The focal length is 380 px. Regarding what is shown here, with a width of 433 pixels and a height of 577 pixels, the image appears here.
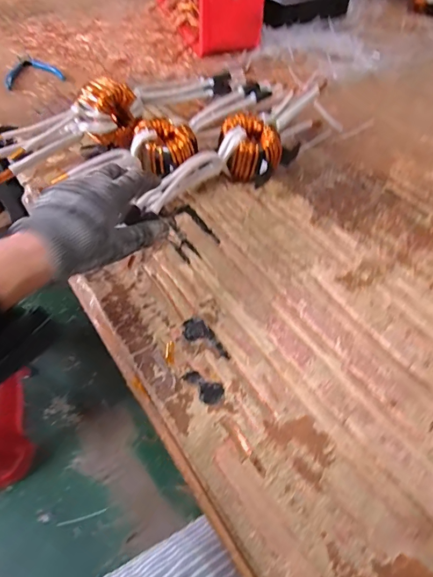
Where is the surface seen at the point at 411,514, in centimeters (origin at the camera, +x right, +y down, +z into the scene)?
(15.2, 17.6, 28.8)

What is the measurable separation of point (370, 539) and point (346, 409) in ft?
0.328

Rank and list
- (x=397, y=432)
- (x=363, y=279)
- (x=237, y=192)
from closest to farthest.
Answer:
(x=397, y=432) → (x=363, y=279) → (x=237, y=192)

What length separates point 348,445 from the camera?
32.2 centimetres

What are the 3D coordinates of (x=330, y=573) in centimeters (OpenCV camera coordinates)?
(8.1, 20.4, 26.6)

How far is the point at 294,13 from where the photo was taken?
91.1 centimetres

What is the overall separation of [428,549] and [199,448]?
0.615ft

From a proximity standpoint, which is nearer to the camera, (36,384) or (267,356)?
(267,356)

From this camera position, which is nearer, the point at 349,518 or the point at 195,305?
the point at 349,518

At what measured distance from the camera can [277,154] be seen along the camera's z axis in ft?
1.713

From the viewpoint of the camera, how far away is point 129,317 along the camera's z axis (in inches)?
15.92

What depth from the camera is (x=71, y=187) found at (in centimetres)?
32.6

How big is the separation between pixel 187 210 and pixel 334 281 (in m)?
0.213

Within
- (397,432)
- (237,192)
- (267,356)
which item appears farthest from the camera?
(237,192)

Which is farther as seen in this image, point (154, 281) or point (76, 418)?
point (76, 418)

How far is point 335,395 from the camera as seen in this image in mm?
349

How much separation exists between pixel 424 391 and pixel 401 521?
0.116m

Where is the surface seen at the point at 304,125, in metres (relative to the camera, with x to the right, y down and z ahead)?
(0.144, -0.265, 0.620)

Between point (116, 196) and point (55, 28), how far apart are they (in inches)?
33.45

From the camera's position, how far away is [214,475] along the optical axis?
0.308 metres

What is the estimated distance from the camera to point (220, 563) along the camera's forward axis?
36.3cm

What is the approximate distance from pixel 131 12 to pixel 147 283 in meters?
0.903

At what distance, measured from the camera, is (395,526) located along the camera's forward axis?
28.2 centimetres
